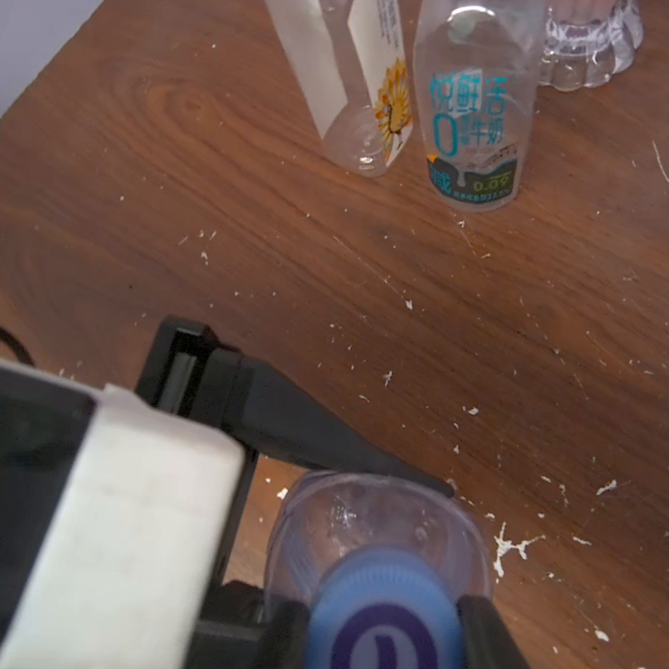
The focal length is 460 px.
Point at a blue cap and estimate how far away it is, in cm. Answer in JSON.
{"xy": [384, 655], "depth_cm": 7.9}
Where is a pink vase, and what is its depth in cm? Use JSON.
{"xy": [596, 33], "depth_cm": 32.5}
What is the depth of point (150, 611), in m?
0.062
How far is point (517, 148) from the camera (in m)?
0.284
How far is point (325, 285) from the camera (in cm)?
34.2
